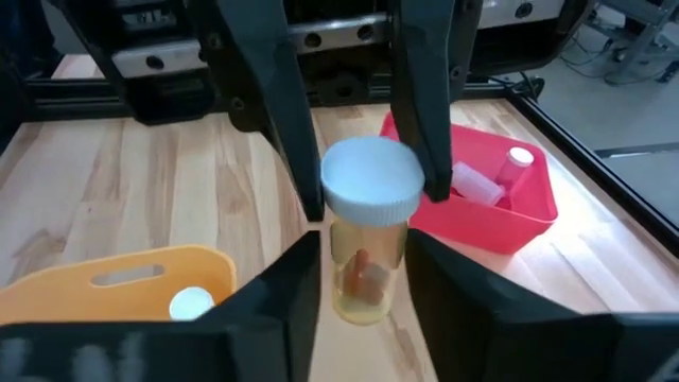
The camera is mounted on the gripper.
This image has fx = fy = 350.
[INFO] fingertips to the round white cap at pixel (192, 302): Left 0.107 meters, down 0.096 meters, forward 0.092 meters
[INFO] required vertical gripper shift to the medicine bottle at pixel (371, 170), wrist frame: Up 0.030 meters
[INFO] distance camera to the medicine bottle at pixel (371, 170): 0.083 meters
